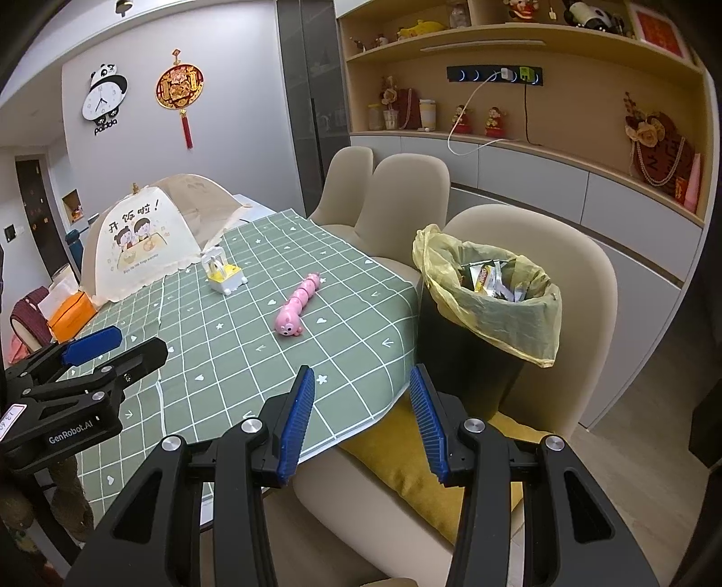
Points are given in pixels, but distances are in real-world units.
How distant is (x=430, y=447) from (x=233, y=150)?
2.30 m

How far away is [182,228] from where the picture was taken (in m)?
0.62

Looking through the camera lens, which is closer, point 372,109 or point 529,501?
point 529,501

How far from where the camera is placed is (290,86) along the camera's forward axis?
5.250ft

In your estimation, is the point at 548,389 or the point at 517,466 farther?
the point at 548,389

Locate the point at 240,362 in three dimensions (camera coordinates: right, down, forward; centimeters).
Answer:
(-16.7, 8.1, 35.2)

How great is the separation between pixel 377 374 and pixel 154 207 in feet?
2.45

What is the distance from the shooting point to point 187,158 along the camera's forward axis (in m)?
1.56

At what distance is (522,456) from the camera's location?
0.07m

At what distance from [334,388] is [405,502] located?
0.34 metres

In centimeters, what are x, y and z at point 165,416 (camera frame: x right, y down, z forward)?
(-25.9, 14.9, 28.0)

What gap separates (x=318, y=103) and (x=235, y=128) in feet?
2.33

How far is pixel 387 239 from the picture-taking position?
3.842 ft

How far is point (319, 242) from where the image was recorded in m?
0.63

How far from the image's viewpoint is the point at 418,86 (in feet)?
3.76

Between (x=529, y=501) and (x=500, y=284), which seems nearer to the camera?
(x=529, y=501)

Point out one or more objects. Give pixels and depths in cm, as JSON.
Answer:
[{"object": "black trash bin", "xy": [469, 357], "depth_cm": 36.2}]

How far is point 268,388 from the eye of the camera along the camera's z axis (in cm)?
31.9
